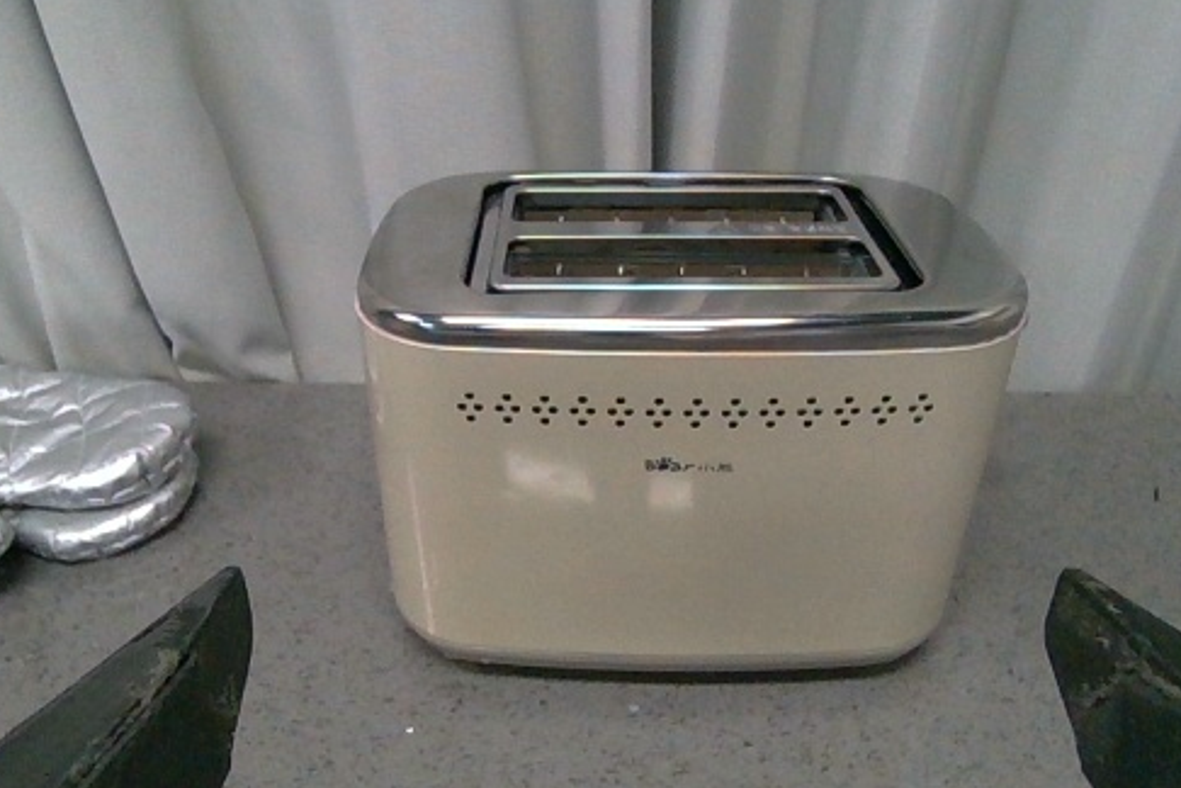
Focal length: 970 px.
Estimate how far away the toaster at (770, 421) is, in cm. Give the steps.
True size ~ 22.9 cm
Edges: (373, 421), (992, 421)
Size in the image = 992 - 373 = 619 px
Distance from the camera = focal length * true size / size in the image = 970 * 22.9 / 619 = 35.9 cm
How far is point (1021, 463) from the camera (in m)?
0.560
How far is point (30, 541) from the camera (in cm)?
48.8
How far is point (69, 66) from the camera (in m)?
0.508
